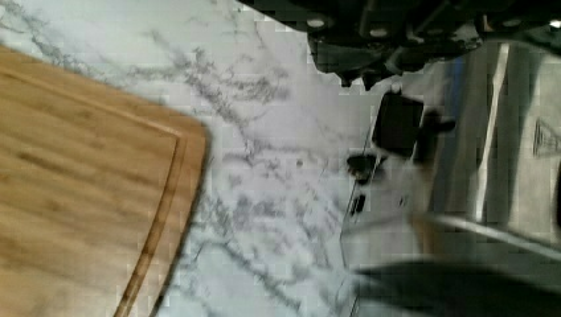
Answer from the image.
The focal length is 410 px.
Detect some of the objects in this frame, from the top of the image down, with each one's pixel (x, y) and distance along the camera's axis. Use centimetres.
1. wooden cutting board: [98, 182]; 34.4 cm
2. silver metal appliance: [487, 200]; 21.2 cm

